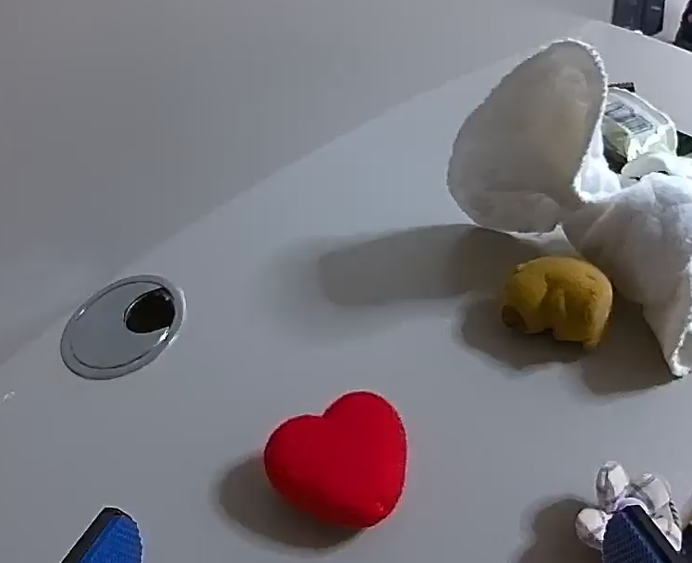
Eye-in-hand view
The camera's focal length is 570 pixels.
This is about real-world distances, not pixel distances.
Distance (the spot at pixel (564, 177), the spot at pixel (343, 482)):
15 centimeters.
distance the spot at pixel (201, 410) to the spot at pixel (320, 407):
5 centimeters.
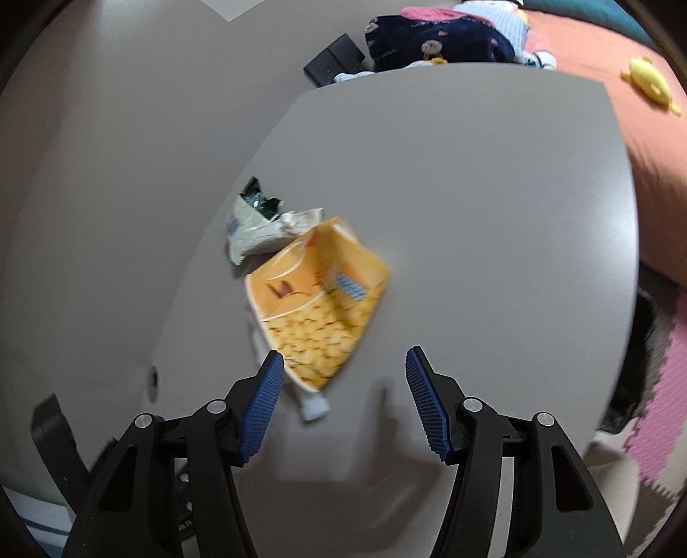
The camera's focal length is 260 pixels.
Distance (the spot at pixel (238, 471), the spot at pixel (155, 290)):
31 centimeters.
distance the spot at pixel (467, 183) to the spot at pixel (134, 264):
44 centimeters.
